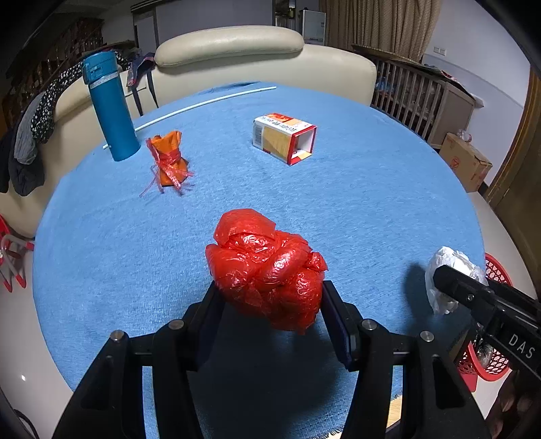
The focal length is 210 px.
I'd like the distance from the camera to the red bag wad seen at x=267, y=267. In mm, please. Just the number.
98
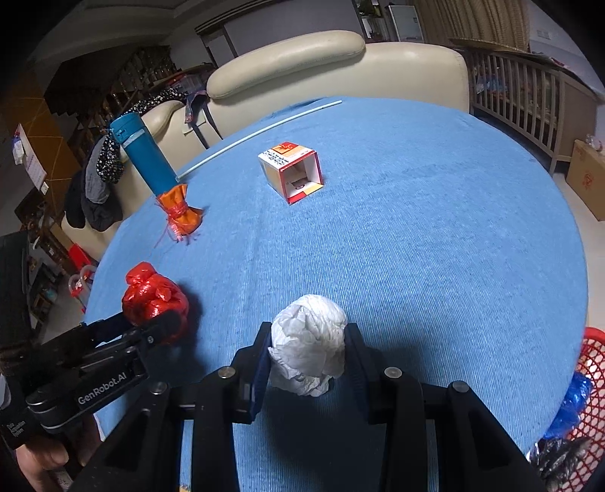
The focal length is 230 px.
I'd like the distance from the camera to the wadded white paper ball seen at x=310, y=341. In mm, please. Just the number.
101
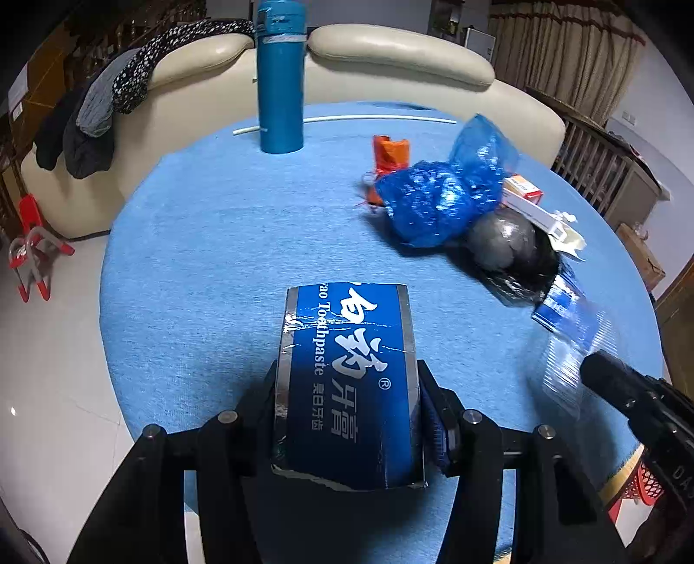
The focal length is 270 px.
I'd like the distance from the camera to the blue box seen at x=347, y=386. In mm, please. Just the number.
94
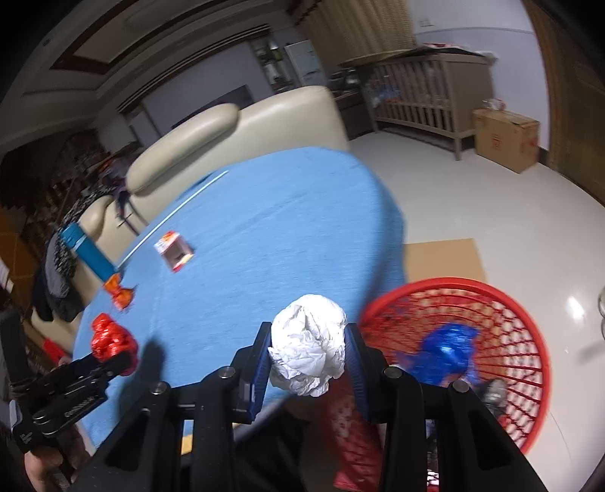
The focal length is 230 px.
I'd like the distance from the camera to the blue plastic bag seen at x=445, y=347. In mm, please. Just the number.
216
